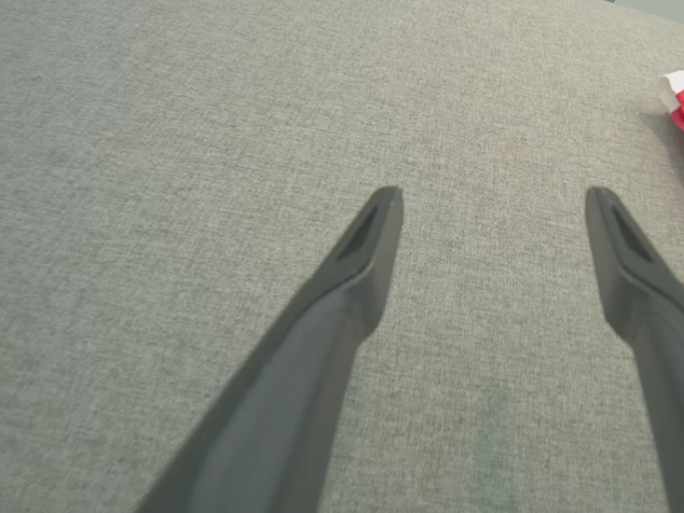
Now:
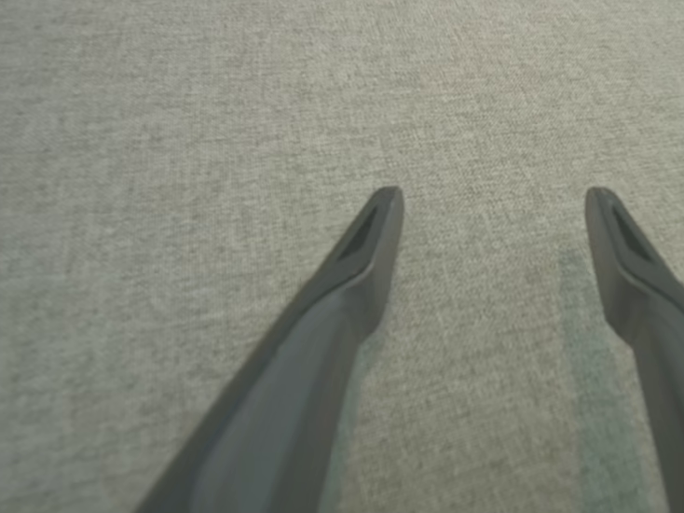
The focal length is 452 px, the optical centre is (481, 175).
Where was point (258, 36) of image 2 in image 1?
[564, 101]
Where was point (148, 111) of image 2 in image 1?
[517, 124]
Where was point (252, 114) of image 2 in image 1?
[564, 141]
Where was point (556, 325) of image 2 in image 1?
out of view
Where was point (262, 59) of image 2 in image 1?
[567, 114]
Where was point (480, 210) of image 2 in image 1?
[676, 225]
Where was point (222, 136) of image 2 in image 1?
[550, 147]
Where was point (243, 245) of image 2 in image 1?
[563, 200]
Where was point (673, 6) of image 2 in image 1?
out of view
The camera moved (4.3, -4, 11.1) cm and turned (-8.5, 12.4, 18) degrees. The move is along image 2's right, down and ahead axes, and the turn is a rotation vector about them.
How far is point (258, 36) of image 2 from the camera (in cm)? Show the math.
In image 1: (564, 101)
Lens distortion: small
Corrected for the turn = (564, 101) rotated by (8.5, -12.4, -18) degrees = (430, 24)
Disparity in x = 430 - 258 = 172 px
Pixels from centre = 430 - 481 = -51 px
Depth = (focal length × move right - pixels from centre × move ahead) / disparity = (452 × 4.3 - (-51) × 11.1) / 172 = (1943.6 - (-566.1)) / 172 = 2509.7 / 172 = 14.6 cm
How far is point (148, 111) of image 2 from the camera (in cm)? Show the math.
In image 1: (517, 124)
Lens distortion: too large to triangulate
Depth by eye ≈ 11.8 cm
